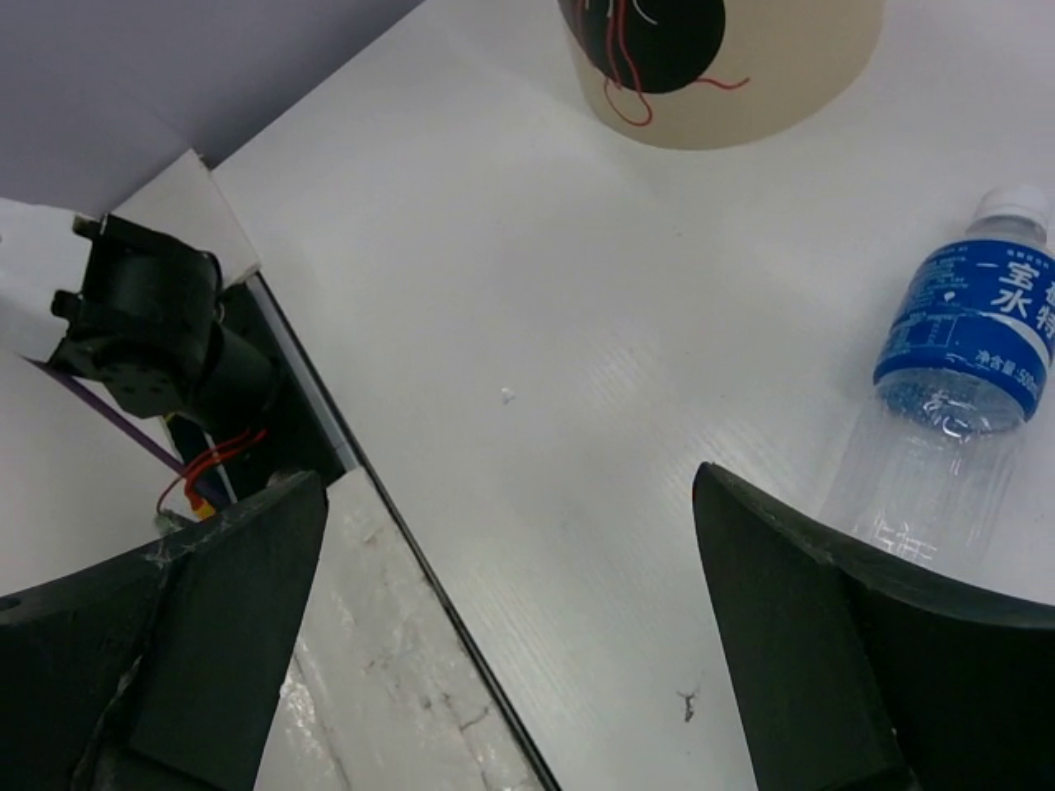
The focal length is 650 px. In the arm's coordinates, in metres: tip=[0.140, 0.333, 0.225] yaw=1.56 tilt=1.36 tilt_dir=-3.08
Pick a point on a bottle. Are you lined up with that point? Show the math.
Bottle: pixel (965, 358)
Going straight down, the gripper lands at: (648, 619)
Error right in the picture ≈ 0.147 m
Error up in the picture ≈ 0.084 m
Picture right, in the arm's axes = (cos(yaw), sin(yaw)) = (cos(1.56), sin(1.56)) = (0.011, 1.000)
Picture up, in the arm's axes = (-sin(yaw), cos(yaw)) = (-1.000, 0.011)
Move = error right * picture right + error up * picture up = 0.147 * (0.011, 1.000) + 0.084 * (-1.000, 0.011) = (-0.082, 0.148) m
Target = tip + move = (0.140, 0.333) + (-0.082, 0.148) = (0.058, 0.481) m
Distance to move = sqrt((-0.082)^2 + 0.148^2) = 0.169 m
Lined up (within 0.02 m)? 0.169 >= 0.02, so no
